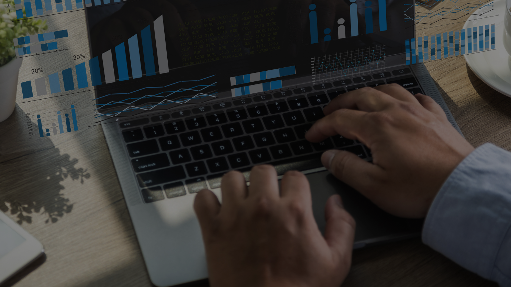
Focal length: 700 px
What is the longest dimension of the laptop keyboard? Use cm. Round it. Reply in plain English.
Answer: About 28 cm.
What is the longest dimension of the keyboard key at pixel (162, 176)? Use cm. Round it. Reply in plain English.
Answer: About 4 cm.
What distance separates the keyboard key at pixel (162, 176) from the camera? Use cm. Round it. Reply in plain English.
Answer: 63 cm from the camera.
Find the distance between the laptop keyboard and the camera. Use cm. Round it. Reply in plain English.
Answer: I'd estimate 65 cm.
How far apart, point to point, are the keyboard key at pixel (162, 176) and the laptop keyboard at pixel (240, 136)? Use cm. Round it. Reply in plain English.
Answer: ~8 cm
